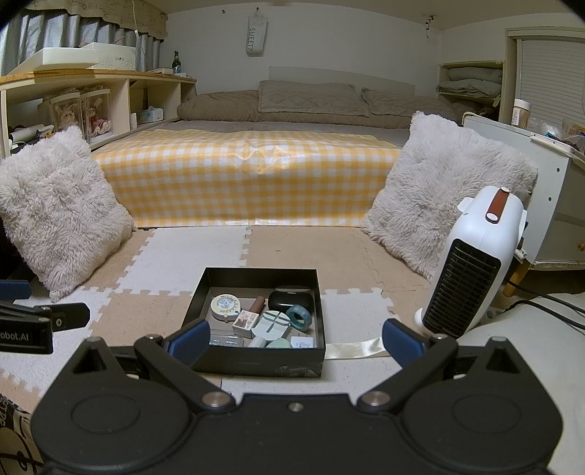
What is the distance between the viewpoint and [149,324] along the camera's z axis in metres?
0.424

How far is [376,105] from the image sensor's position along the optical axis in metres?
1.634

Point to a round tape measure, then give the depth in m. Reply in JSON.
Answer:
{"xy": [226, 306], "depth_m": 0.452}

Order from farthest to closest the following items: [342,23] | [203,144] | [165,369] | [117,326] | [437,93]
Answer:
[437,93], [342,23], [203,144], [117,326], [165,369]

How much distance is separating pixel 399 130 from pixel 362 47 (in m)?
0.770

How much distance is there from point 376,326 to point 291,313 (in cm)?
15.1

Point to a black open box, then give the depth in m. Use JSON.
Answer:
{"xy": [260, 362], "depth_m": 0.336}

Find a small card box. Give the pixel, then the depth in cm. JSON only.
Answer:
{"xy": [244, 322], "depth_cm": 41.7}

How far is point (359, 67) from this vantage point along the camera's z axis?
1705mm

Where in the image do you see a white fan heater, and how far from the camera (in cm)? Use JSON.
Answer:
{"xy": [468, 270], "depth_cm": 30.1}

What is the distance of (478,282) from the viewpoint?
0.295m

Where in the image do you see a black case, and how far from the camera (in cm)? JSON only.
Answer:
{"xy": [291, 300], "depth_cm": 46.0}

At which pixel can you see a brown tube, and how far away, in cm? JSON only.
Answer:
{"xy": [258, 304], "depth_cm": 46.2}

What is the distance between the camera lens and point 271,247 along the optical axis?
26.01 inches

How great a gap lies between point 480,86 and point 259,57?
1.562 meters

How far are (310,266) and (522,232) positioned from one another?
0.430 m

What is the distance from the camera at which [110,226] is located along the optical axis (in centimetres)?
57.1

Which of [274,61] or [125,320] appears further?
[274,61]

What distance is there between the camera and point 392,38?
1.547m

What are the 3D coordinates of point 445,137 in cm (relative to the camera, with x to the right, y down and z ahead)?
(33.0, -26.0, 51.0)

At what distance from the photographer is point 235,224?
2.479 ft

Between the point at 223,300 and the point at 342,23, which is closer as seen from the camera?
the point at 223,300

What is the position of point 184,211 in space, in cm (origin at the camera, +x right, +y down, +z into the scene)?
(-32.8, -11.9, 72.7)
